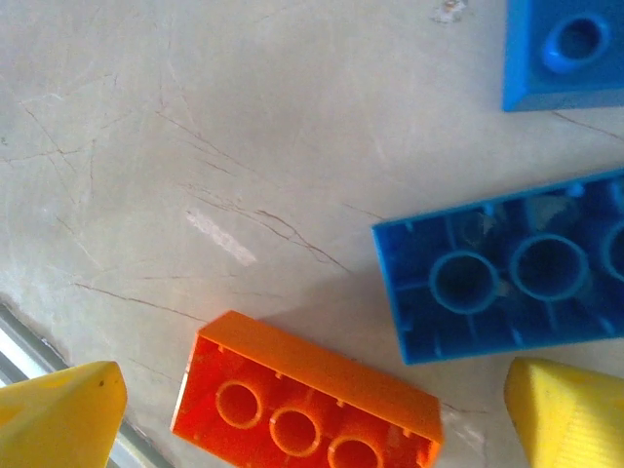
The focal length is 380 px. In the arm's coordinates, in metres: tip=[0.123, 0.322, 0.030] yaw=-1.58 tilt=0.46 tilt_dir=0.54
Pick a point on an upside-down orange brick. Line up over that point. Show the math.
Upside-down orange brick: pixel (302, 409)
Spot straight below the gripper: (316, 374)
Offset right in the picture ~ -0.003 m
Offset up in the picture ~ -0.008 m
Picture right, in the arm's axes = (cos(yaw), sin(yaw)) = (cos(-1.58), sin(-1.58)) = (-0.009, -1.000)
Picture up, in the arm's axes = (-sin(yaw), cos(yaw)) = (1.000, -0.009)
Move = offset right * picture right + offset up * picture up = -0.003 * (-0.009, -1.000) + (-0.008) * (1.000, -0.009) = (-0.008, 0.003) m
New position = tip + move = (0.123, 0.322) + (-0.008, 0.003) = (0.115, 0.325) m
Length of the move = sqrt((-0.008)**2 + 0.003**2) = 0.009 m
Lined up before moving (within 0.02 m)? 0.009 < 0.02, so yes
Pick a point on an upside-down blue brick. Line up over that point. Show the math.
Upside-down blue brick: pixel (507, 273)
Spot straight below the gripper: (316, 374)
Offset right in the picture ~ 0.043 m
Offset up in the picture ~ 0.026 m
Picture right, in the arm's axes = (cos(yaw), sin(yaw)) = (cos(-1.58), sin(-1.58)) = (-0.009, -1.000)
Picture up, in the arm's axes = (-sin(yaw), cos(yaw)) = (1.000, -0.009)
Move = offset right * picture right + offset up * picture up = 0.043 * (-0.009, -1.000) + 0.026 * (1.000, -0.009) = (0.026, -0.043) m
New position = tip + move = (0.123, 0.322) + (0.026, -0.043) = (0.149, 0.279) m
Length of the move = sqrt(0.026**2 + (-0.043)**2) = 0.050 m
Lined up before moving (within 0.02 m)? 0.050 >= 0.02, so no
